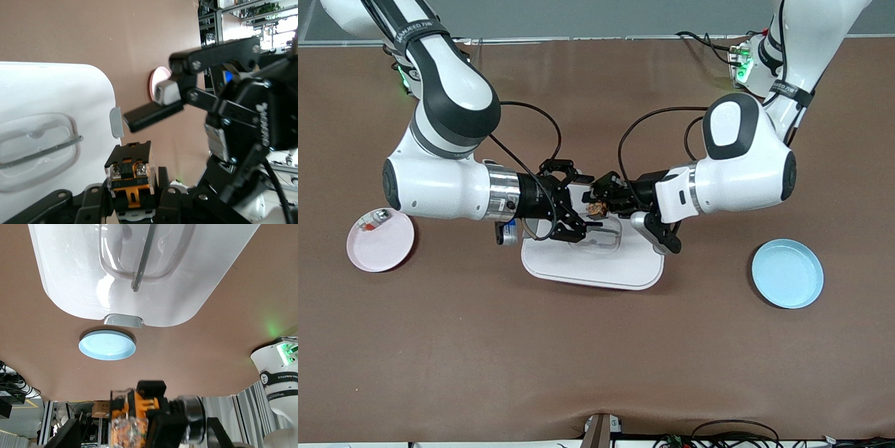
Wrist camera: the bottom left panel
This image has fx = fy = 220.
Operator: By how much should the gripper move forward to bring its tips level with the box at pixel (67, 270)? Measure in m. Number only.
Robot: 0.117
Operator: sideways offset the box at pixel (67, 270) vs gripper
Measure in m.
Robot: left: 0.099
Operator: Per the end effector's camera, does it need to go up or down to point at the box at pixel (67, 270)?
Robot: up
